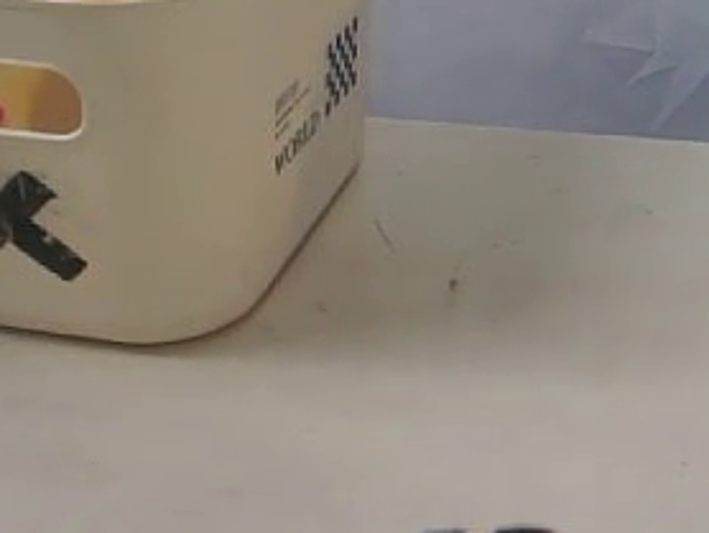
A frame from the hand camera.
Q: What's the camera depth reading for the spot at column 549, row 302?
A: 52.9 cm
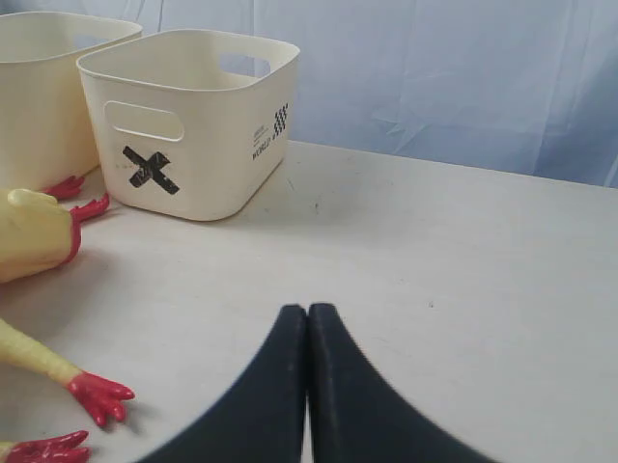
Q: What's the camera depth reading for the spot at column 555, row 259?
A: 48.8 cm
